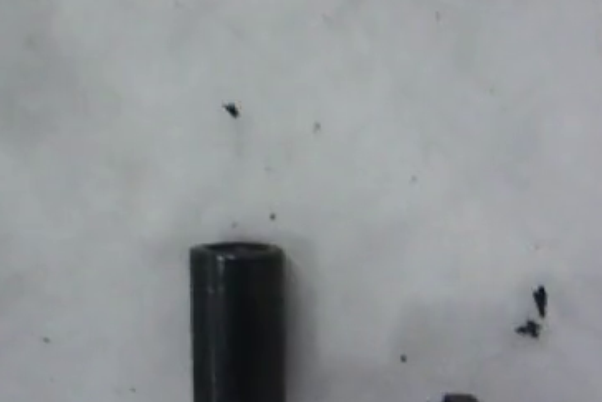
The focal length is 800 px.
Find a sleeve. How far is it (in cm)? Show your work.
Location: (235, 330)
Opposite edges: (192, 336), (285, 336)
Size in pixels = 285 − 192 = 93 px
Real size ≈ 1.8 cm
Distance = focal length × real size ÷ size in pixels = 800 × 1.8 ÷ 93 = 15.5 cm
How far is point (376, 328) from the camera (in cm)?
15.9
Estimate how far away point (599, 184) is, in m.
0.152
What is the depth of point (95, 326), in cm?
16.4
